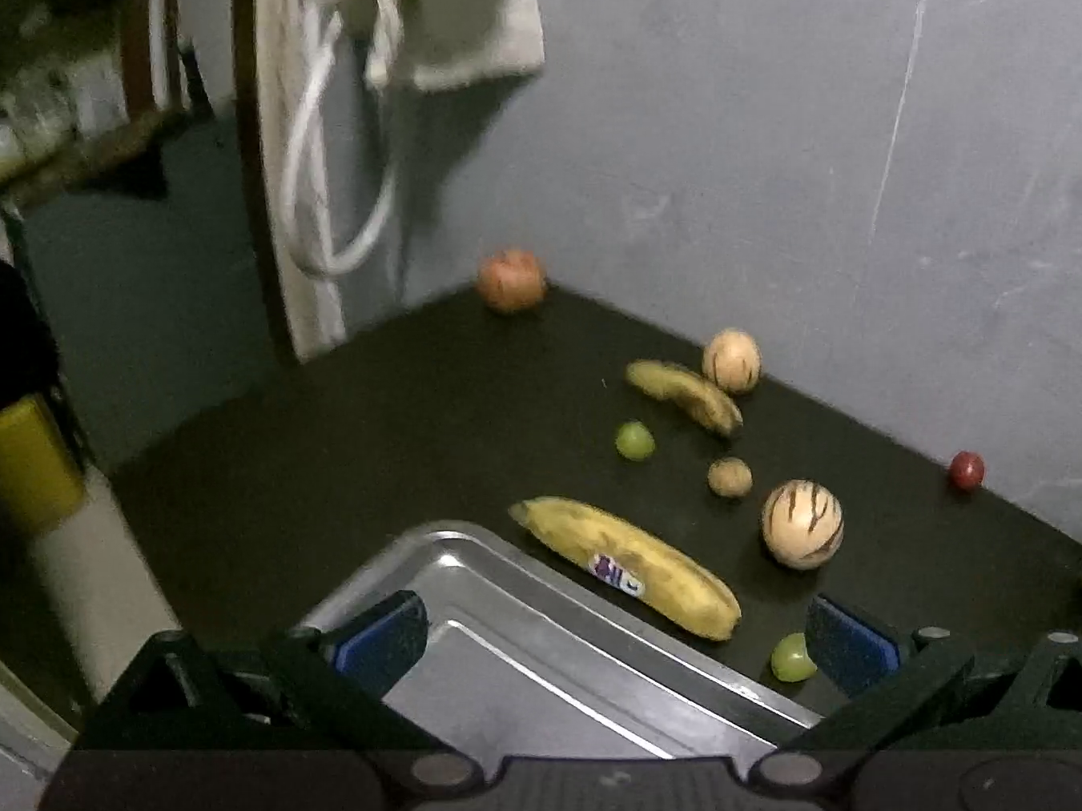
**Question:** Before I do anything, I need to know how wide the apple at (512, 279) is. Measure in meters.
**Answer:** 0.066

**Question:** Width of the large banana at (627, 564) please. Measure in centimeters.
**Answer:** 3.6

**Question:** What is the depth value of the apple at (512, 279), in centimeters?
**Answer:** 52.4

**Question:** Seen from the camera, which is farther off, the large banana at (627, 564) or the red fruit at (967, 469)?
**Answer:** red fruit

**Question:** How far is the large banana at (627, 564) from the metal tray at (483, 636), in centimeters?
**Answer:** 8.8

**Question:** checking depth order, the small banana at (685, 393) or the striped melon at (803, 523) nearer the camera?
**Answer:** striped melon

